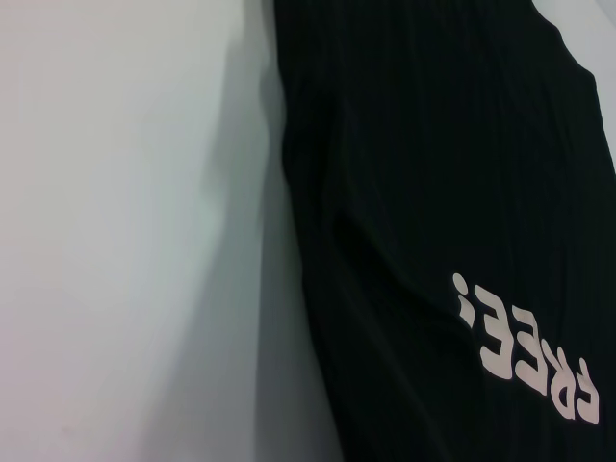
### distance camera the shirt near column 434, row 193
35.2 cm.

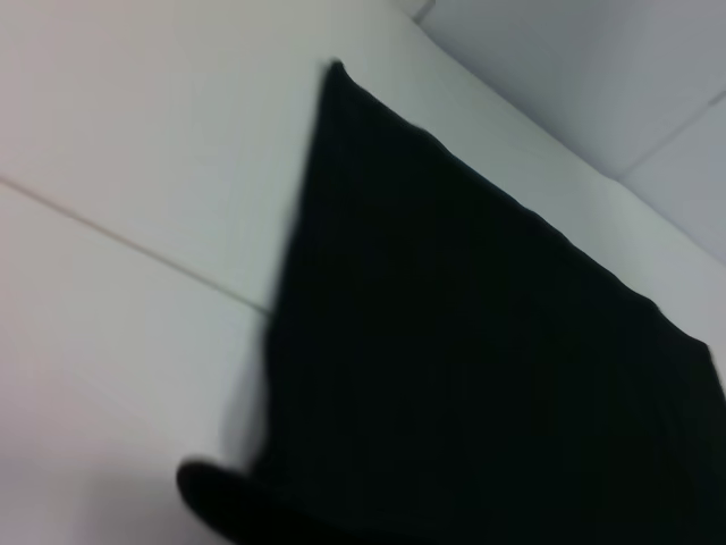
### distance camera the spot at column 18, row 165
30.3 cm.

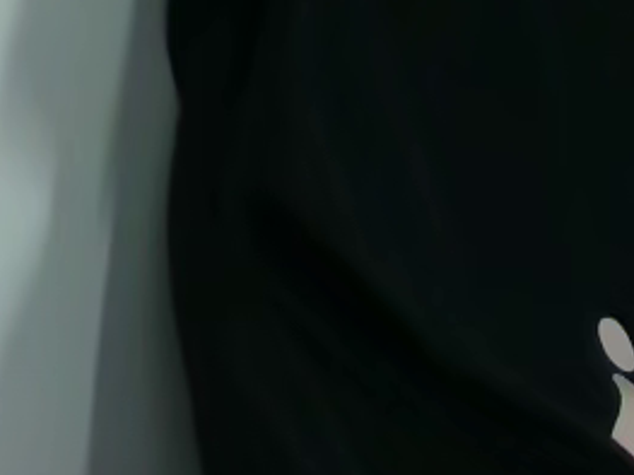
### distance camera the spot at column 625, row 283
36.0 cm.

